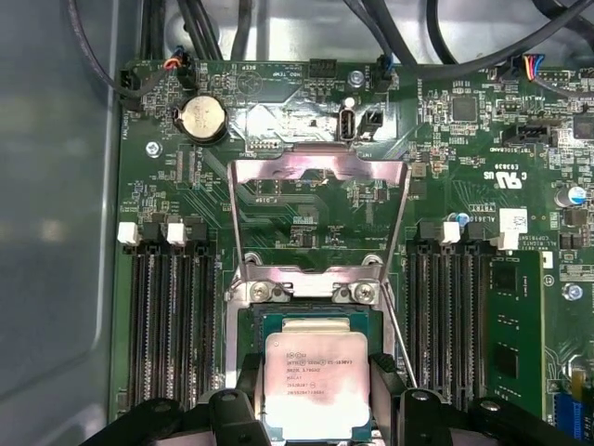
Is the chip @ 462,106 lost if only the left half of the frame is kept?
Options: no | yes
yes
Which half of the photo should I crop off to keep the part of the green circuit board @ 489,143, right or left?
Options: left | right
left
